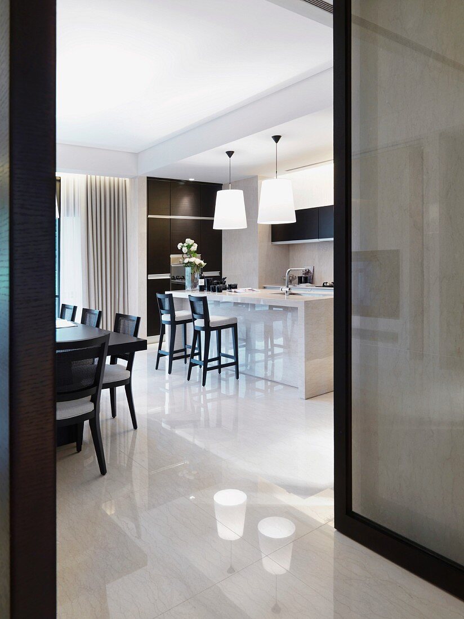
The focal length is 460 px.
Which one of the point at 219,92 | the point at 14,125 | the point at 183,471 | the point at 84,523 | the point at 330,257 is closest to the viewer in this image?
the point at 14,125

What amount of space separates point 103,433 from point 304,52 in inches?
132

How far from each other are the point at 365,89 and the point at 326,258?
17.0 feet

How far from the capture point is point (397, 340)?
6.29 ft

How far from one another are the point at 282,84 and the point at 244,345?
2704 millimetres

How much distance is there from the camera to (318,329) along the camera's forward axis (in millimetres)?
4391

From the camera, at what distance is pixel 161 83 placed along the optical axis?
4.26m

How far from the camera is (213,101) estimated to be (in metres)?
4.78

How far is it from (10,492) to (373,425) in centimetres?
152

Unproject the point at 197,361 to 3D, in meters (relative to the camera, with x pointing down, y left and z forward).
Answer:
(0.55, 0.36, 4.89)

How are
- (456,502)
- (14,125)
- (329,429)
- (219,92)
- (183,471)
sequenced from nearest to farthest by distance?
(14,125) < (456,502) < (183,471) < (329,429) < (219,92)

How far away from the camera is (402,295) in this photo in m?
1.89

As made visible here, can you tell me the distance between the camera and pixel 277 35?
3412 millimetres

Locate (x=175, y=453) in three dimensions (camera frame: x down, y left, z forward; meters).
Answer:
(0.94, 0.37, 3.01)

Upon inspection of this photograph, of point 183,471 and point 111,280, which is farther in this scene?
point 111,280

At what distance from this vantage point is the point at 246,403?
13.5 feet

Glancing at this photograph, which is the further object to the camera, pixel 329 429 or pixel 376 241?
pixel 329 429

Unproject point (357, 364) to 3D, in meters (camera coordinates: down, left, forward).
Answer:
(0.25, -0.56, 2.06)

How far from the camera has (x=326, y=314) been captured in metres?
4.46

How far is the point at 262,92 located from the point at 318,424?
3.22m

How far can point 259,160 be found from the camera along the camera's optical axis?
593cm

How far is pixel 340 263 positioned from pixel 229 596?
4.66 feet

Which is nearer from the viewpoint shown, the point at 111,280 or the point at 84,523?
the point at 84,523
